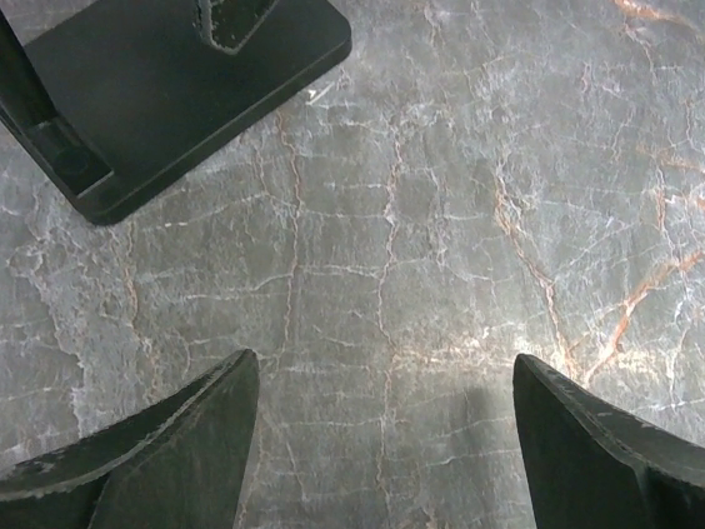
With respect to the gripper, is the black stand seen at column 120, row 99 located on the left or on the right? Left
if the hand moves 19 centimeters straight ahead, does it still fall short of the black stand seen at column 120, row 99 No
